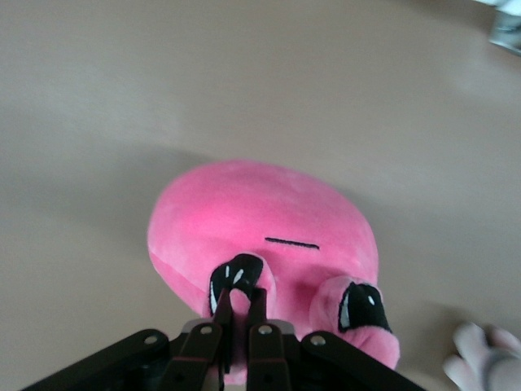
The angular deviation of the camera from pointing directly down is 9 degrees.
